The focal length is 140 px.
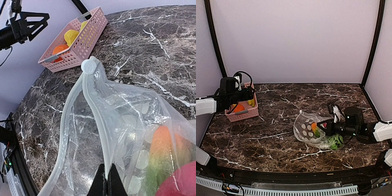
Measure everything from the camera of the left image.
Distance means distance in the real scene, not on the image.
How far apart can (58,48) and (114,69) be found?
26.1 centimetres

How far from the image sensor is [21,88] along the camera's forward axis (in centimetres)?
66.7

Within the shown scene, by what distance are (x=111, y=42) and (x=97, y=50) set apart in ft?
0.184

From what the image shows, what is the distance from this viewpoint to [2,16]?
49.6 centimetres

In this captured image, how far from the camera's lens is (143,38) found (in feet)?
1.157

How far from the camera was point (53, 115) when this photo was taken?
393 millimetres

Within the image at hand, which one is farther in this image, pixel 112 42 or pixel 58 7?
pixel 58 7

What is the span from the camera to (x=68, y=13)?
28.01 inches

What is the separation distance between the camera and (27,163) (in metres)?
0.346

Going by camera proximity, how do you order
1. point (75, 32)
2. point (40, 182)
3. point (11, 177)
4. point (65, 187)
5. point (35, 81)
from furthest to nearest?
1. point (35, 81)
2. point (75, 32)
3. point (11, 177)
4. point (40, 182)
5. point (65, 187)

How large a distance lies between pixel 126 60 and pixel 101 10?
32.1 cm

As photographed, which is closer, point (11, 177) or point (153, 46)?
point (153, 46)

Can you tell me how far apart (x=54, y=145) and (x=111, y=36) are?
39.2 centimetres

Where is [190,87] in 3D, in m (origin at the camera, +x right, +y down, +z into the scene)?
(0.160, -0.018, 0.205)

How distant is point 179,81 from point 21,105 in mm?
653

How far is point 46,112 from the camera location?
426mm

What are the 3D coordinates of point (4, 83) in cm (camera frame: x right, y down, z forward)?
(-47.7, -7.3, 60.1)

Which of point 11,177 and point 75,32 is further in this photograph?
point 75,32

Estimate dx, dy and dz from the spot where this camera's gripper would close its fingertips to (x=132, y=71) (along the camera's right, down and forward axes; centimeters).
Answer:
(7.2, -11.2, 21.5)

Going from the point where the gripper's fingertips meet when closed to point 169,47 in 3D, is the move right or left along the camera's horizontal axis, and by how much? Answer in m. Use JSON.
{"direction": "right", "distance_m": 0.159}

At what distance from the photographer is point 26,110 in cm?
53.5

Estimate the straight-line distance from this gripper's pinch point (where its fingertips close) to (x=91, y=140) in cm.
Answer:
18.0

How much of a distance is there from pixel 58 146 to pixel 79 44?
0.306m

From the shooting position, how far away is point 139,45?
1.133 feet

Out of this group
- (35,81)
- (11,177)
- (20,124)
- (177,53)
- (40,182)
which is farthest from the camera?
(35,81)

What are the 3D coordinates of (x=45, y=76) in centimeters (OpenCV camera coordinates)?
(-24.3, -10.0, 61.0)

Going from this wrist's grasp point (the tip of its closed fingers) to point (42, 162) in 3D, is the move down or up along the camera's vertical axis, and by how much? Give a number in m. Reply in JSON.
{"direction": "down", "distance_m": 0.112}
